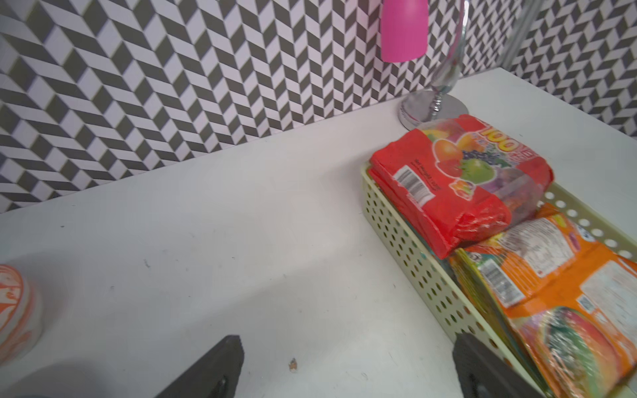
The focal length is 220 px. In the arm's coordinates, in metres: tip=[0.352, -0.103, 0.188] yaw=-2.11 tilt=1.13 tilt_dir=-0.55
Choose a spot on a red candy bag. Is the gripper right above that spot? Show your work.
Red candy bag: at (461, 178)
Where the gripper would land: (333, 371)
Gap right in the image ≈ 0.138 m
Gap up in the image ≈ 0.156 m
Image right, in the arm's axes = (cos(yaw), sin(yaw)) = (cos(-2.11), sin(-2.11)) = (-0.513, -0.858)
Image up, in the arm's axes = (-sin(yaw), cos(yaw)) = (0.858, -0.513)
Move = gap right × image right + gap up × image up = 0.138 × (-0.513, -0.858) + 0.156 × (0.858, -0.513) = (0.063, -0.198) m
Target = tip + move = (0.352, -0.103) + (0.063, -0.198) = (0.415, -0.301) m
Distance to move = √(0.063² + (-0.198)²) = 0.208 m
Lined up (within 0.02 m)? 0.208 ≥ 0.02, so no
